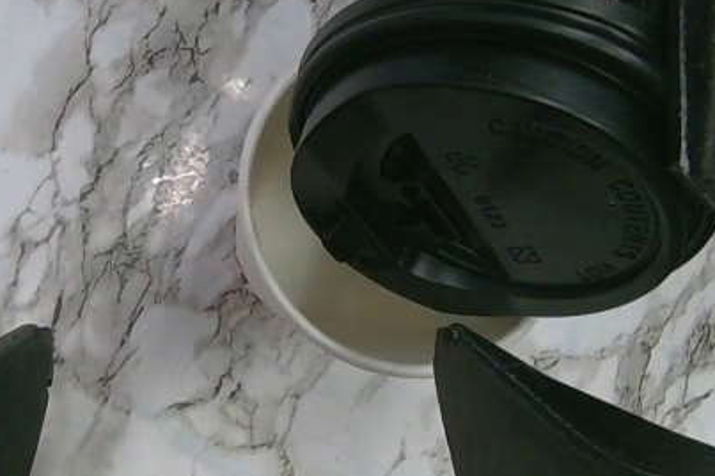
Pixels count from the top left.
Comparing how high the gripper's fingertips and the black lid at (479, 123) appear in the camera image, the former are lower.
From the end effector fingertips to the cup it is 2 inches.
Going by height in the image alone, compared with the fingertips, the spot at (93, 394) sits lower.
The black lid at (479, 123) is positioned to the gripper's right.
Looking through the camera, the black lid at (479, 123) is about 5 inches away.
